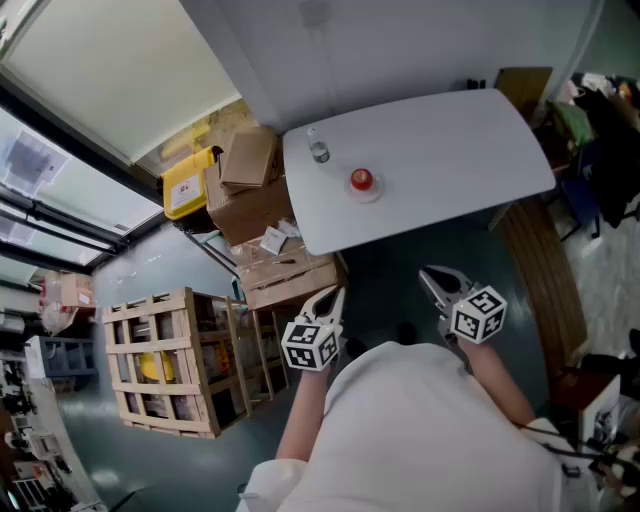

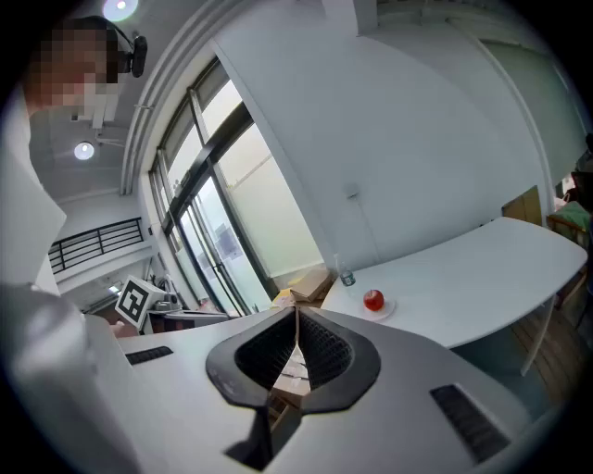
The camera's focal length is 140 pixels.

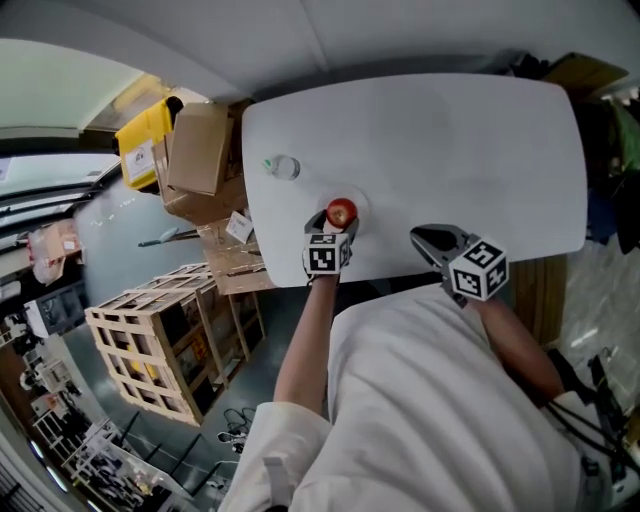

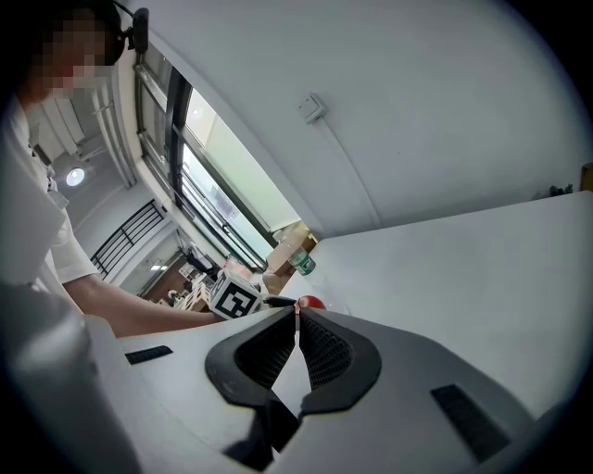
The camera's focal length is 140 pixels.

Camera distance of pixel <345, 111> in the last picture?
Approximately 346 mm

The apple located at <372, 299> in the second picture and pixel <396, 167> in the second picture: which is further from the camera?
Pixel <396, 167> in the second picture

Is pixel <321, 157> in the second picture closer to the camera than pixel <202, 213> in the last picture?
Yes

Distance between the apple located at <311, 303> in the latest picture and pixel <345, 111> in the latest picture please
Approximately 565 mm

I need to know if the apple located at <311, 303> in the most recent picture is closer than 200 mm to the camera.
No

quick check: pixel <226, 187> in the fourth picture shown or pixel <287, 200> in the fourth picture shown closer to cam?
Pixel <287, 200> in the fourth picture shown

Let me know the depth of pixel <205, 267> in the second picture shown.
Approximately 2121 mm

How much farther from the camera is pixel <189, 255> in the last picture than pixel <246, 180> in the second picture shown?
1437 mm

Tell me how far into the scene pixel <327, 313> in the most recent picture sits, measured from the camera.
Approximately 90 mm

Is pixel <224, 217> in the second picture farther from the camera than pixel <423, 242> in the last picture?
Yes

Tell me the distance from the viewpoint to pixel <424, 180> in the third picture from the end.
Approximately 621 mm

